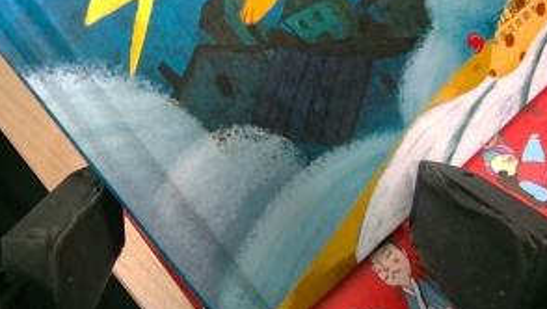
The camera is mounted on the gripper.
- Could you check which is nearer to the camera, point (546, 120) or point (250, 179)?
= point (250, 179)
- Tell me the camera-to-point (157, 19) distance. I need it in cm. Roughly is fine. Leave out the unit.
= 9
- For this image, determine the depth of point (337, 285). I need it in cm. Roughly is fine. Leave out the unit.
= 11
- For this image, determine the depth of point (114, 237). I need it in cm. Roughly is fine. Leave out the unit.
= 9
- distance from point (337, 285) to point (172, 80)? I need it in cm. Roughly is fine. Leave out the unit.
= 7
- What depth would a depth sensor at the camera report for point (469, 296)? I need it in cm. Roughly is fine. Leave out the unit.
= 8
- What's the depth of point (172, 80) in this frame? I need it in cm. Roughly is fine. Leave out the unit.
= 9
